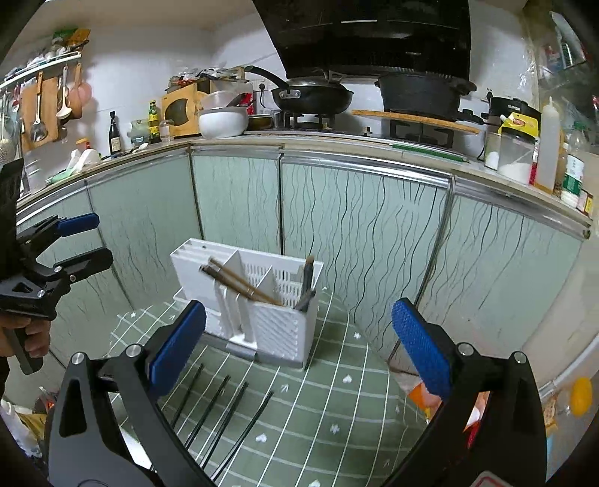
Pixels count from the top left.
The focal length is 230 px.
| shallower of the caddy seen at (277, 330) and the surface at (384, 106) | the caddy seen at (277, 330) |
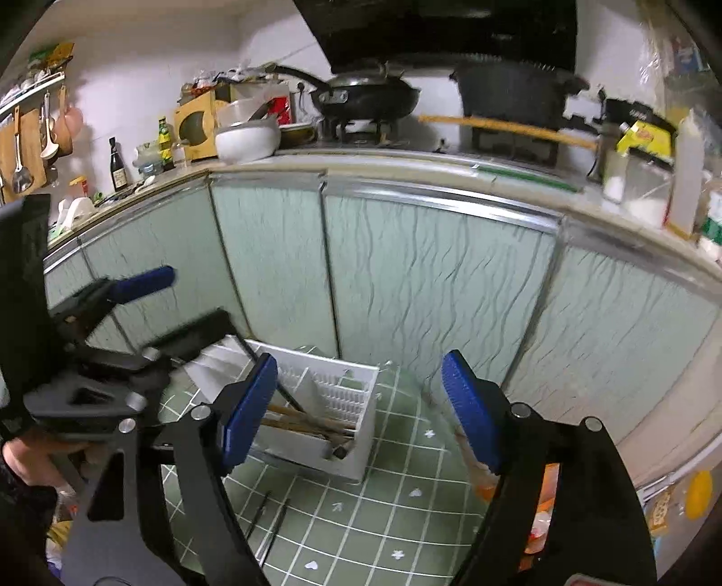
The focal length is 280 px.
| shallower of the green tiled mat seen at (384, 518) and the surface at (150, 124) | the green tiled mat seen at (384, 518) |
